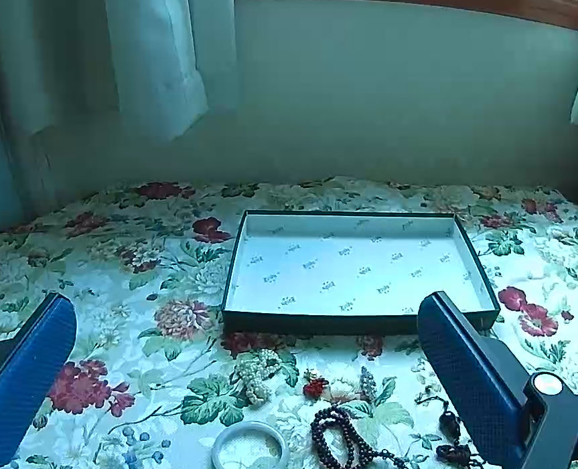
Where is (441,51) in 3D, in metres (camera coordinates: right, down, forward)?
(0.303, -0.342, 0.706)

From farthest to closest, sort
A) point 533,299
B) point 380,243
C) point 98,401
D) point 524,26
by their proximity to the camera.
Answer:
point 524,26
point 380,243
point 533,299
point 98,401

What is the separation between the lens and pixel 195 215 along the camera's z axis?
2.293 ft

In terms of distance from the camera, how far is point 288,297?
0.518 meters

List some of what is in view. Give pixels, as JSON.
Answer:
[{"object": "pale bangle", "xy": [250, 454]}]

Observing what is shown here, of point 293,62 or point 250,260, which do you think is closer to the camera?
point 250,260

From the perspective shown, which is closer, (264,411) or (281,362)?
(264,411)

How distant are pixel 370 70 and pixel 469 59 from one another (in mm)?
213

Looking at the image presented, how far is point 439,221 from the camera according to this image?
612 mm

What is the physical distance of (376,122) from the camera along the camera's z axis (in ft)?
2.584

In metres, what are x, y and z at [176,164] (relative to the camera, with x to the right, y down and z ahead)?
(-0.231, -0.142, 0.822)

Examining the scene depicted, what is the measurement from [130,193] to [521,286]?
2.293ft

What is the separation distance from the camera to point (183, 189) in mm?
773

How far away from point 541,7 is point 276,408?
85.8cm

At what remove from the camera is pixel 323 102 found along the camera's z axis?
2.501ft

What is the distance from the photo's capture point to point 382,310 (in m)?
0.498

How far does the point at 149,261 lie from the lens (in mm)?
566

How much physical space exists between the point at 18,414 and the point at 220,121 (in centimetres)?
75.0
